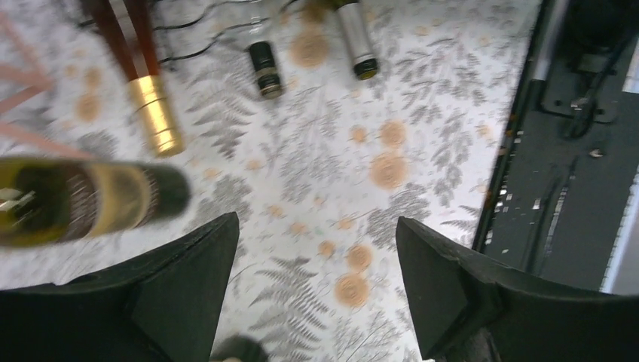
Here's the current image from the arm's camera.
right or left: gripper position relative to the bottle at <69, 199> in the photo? right
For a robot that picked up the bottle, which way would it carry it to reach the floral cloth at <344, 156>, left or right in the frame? right
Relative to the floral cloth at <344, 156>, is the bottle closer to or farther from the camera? closer
